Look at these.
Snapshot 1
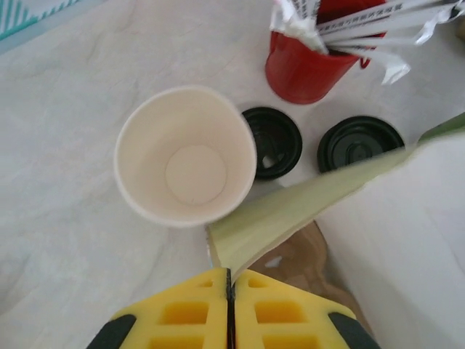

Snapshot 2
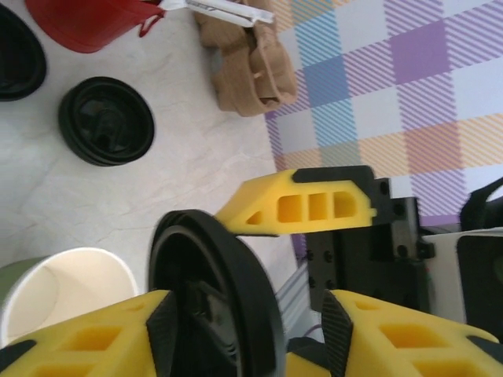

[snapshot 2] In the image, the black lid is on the left.
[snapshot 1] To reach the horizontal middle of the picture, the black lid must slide left.
